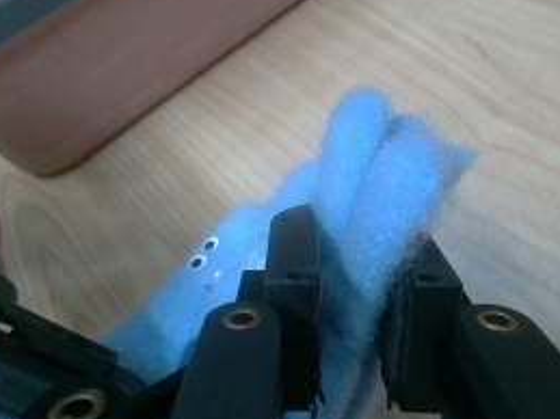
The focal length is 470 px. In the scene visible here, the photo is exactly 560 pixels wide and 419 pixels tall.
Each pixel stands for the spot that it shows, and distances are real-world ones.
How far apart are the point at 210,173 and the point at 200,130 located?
0.032 metres

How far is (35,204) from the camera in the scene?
25.3 centimetres

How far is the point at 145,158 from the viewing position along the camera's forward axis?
0.249 metres

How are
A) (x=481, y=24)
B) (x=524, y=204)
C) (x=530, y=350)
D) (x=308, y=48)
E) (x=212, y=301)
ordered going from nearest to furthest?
1. (x=530, y=350)
2. (x=212, y=301)
3. (x=524, y=204)
4. (x=481, y=24)
5. (x=308, y=48)

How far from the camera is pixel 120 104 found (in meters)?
0.252

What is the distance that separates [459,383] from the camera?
0.066 meters

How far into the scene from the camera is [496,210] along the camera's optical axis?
0.178 m

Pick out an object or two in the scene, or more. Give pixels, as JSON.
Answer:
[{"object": "glove", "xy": [379, 152]}]

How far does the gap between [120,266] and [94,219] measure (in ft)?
0.116

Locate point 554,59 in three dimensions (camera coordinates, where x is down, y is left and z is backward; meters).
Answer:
(-0.068, -0.125, -0.211)

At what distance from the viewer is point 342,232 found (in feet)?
0.308

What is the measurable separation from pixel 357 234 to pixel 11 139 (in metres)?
0.208

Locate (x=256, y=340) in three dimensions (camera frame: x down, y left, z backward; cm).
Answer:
(1.8, 0.3, -6.5)

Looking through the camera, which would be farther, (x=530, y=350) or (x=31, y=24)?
(x=31, y=24)

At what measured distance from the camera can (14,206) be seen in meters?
0.257

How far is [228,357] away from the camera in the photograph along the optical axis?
0.062 m

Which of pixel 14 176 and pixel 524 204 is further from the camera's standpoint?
pixel 14 176

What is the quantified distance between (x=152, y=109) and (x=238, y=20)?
6.9 centimetres
